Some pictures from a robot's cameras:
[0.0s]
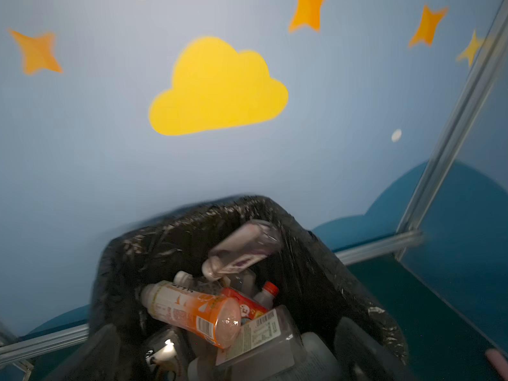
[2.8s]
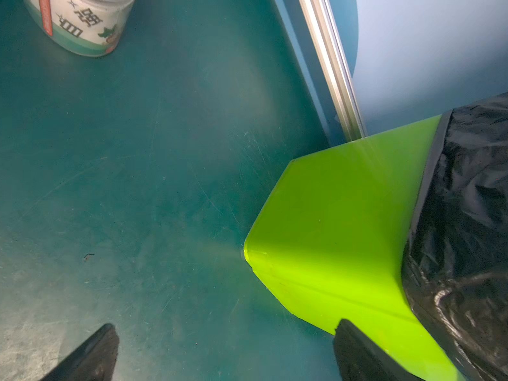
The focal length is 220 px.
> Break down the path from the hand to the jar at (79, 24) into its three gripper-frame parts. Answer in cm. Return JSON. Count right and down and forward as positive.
{"right_cm": -11.9, "down_cm": -13.4, "forward_cm": 16.7}
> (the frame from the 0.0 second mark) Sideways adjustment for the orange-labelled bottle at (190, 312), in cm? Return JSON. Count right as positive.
{"right_cm": -4.3}
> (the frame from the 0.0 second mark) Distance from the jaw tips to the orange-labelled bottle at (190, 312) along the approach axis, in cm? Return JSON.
{"value_cm": 14.1}
